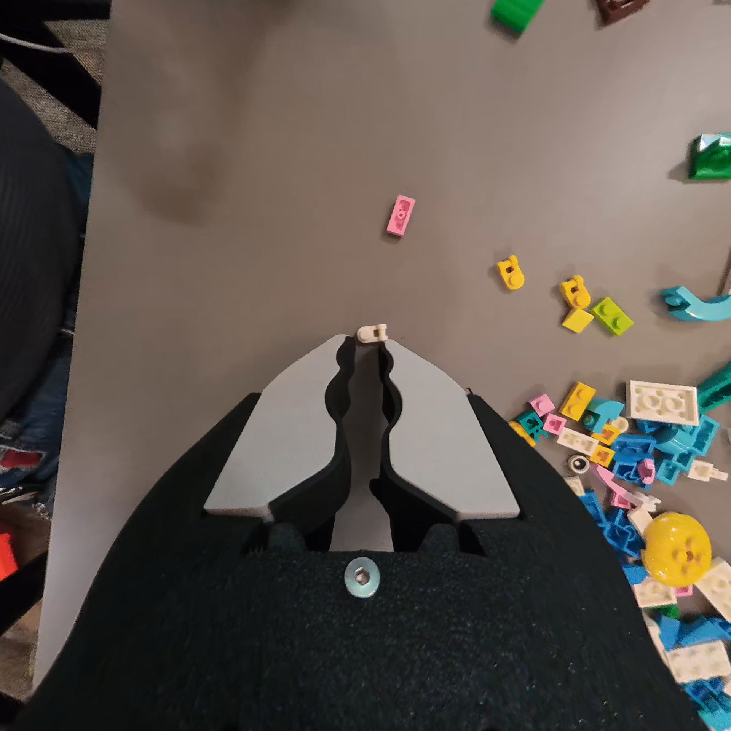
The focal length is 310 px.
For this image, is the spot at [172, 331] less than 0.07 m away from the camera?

Nope.

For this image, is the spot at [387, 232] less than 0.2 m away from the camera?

Yep.

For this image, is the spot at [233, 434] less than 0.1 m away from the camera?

Yep.

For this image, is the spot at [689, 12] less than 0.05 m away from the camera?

Nope.

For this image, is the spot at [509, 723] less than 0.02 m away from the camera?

Nope.

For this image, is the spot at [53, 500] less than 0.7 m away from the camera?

Yep.

